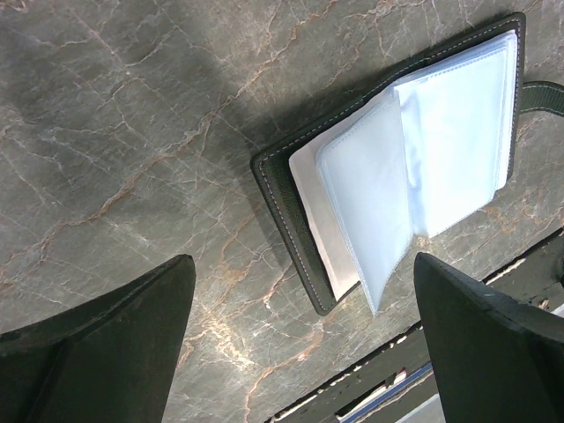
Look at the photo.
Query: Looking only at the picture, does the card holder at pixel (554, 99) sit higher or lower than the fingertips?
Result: higher
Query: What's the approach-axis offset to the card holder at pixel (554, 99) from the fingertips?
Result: approximately 107 mm
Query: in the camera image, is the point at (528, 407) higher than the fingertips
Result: no
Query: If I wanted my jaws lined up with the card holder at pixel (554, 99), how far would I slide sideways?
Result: 145 mm to the right
